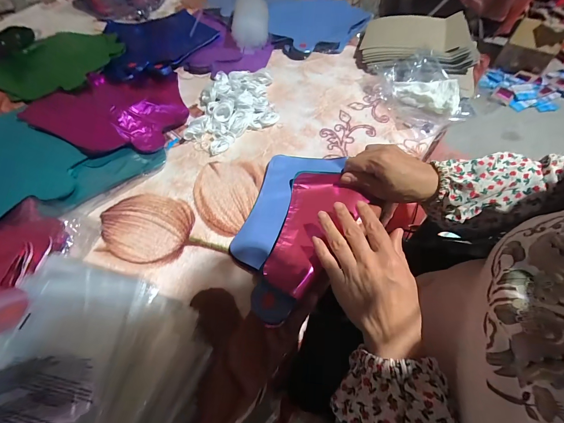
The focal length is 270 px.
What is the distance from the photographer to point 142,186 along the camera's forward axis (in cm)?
37.5

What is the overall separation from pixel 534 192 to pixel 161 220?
0.454m

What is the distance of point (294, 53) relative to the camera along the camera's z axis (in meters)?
0.534

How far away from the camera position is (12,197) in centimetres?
34.2

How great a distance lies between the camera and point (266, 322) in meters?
0.276

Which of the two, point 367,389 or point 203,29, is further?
point 203,29

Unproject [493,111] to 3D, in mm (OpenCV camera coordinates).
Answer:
(1334, -632, 1686)

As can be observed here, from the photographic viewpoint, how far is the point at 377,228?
0.936 ft

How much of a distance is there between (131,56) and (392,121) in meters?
0.534

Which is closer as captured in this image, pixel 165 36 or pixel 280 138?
pixel 280 138

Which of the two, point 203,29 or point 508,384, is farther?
point 203,29

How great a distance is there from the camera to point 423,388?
0.225 meters

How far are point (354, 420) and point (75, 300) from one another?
0.280 meters

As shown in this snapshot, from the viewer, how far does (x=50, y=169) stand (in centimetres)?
37.1

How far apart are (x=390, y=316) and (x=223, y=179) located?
0.879 feet

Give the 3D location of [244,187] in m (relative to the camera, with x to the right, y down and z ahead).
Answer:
(-0.052, -0.034, 0.371)

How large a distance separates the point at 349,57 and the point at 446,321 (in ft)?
1.642

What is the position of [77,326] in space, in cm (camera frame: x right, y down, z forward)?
(-18.8, 10.6, 24.6)

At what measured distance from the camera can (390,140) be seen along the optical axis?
1.362 feet

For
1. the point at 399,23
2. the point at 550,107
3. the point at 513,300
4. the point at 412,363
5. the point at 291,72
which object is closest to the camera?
the point at 513,300

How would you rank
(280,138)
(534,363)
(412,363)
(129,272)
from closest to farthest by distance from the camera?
1. (534,363)
2. (412,363)
3. (129,272)
4. (280,138)

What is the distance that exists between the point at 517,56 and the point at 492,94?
409 millimetres

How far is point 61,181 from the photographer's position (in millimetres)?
362
